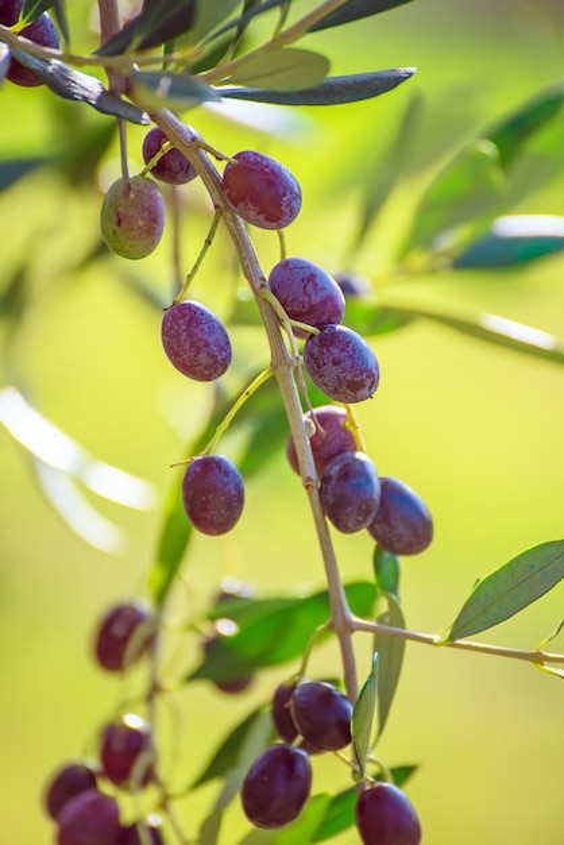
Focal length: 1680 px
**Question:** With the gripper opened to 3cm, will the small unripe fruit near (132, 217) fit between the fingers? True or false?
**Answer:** true

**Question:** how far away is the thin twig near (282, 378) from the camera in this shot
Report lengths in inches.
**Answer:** 15.6in

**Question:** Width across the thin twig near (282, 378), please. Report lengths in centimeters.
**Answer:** 0.4cm

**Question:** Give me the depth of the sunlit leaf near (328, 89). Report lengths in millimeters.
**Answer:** 415mm

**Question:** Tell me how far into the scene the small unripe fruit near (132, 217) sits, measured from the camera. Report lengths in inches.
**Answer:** 15.9in

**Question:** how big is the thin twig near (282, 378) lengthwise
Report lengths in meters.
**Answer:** 0.144m

